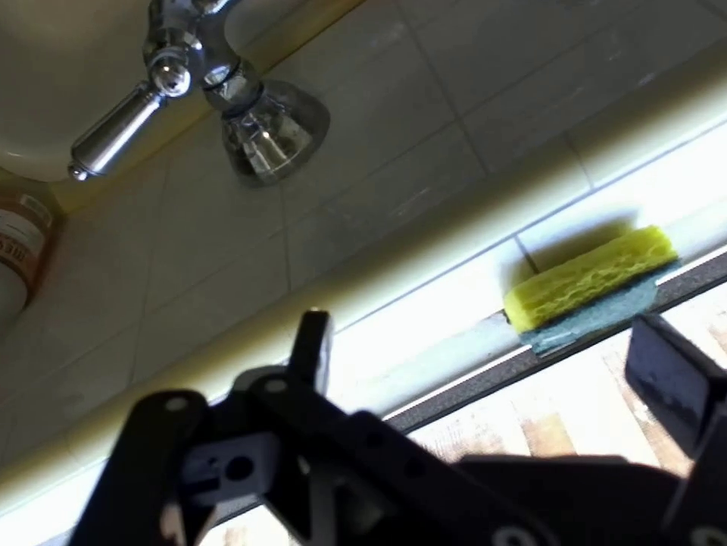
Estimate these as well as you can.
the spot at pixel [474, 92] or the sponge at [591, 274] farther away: The spot at pixel [474, 92]
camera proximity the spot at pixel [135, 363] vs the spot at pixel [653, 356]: The spot at pixel [653, 356]
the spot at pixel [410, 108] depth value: 0.303 metres
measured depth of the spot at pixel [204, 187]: 0.390 metres
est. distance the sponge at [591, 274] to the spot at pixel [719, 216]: 0.126 metres
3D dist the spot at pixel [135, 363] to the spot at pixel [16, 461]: 0.094 metres
